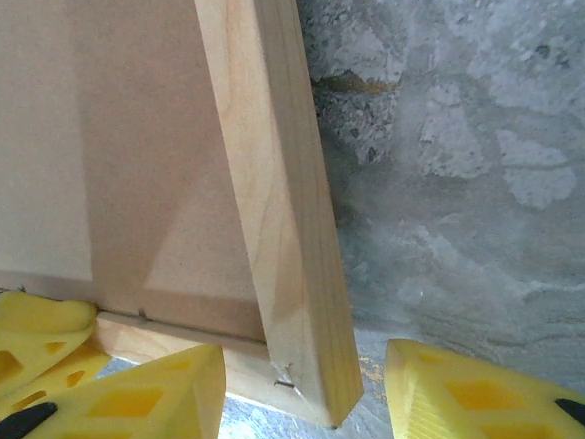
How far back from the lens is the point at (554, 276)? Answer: about 7.8 cm
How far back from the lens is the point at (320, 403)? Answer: about 8.5 cm
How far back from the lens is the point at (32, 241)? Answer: about 18.3 cm
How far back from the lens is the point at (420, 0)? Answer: about 7.7 cm
